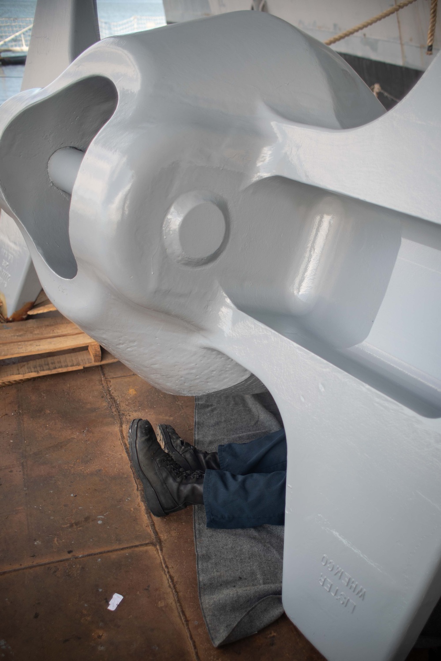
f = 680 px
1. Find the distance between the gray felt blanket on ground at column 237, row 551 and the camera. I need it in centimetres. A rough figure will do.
I'd estimate 202 centimetres.
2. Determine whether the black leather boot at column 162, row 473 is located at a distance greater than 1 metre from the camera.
yes
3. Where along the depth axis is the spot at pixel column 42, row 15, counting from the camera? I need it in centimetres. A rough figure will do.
Somewhere near 261 centimetres.
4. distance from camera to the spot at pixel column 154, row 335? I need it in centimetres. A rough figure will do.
Depth: 184 centimetres.
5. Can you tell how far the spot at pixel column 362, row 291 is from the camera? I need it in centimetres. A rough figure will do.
Its depth is about 175 centimetres.
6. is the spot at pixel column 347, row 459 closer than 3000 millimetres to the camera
yes
